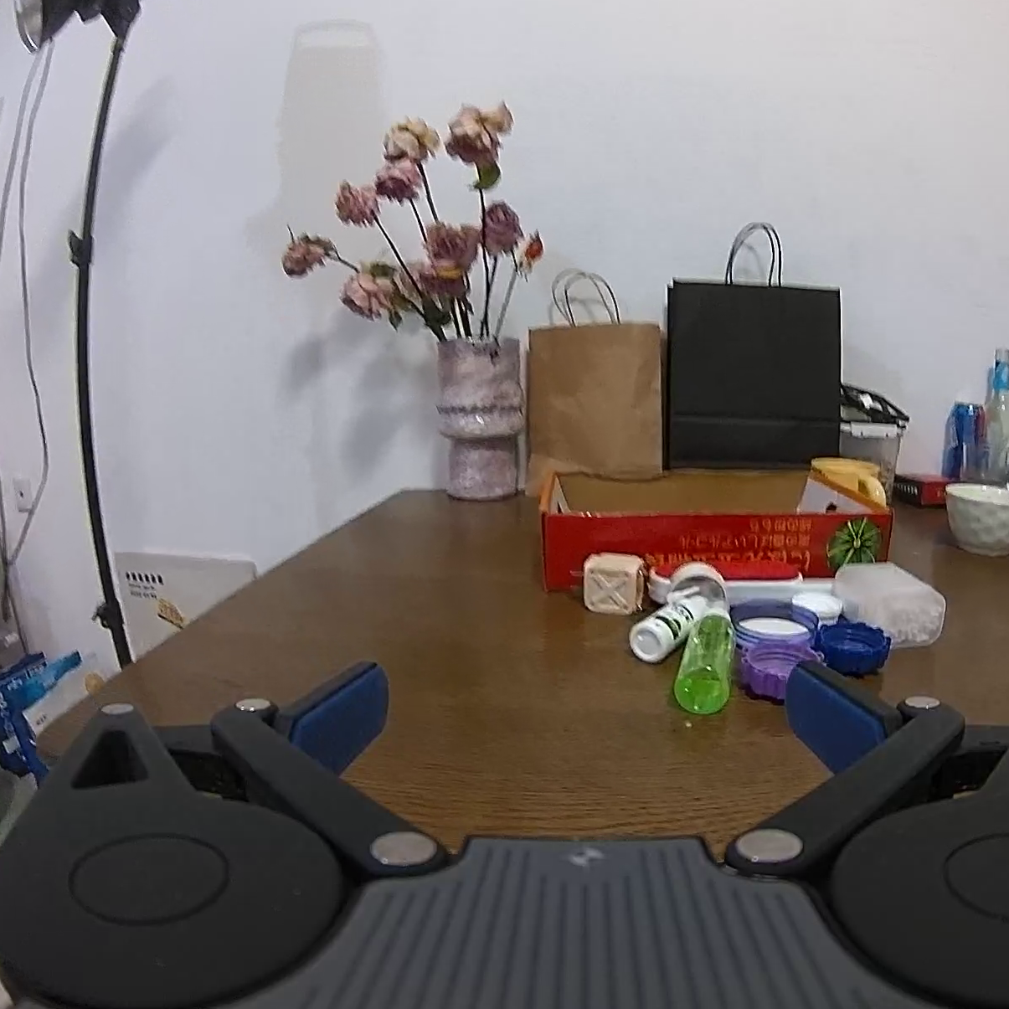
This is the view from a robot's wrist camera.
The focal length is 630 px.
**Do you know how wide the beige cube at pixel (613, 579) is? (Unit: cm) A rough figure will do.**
5 centimeters

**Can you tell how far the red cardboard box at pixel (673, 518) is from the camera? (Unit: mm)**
527 millimeters

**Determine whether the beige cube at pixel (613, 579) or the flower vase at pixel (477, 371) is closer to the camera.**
the beige cube

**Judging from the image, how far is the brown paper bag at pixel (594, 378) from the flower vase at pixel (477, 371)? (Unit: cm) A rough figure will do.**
17 centimeters

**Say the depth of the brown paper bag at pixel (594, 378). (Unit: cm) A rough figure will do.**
92 centimeters

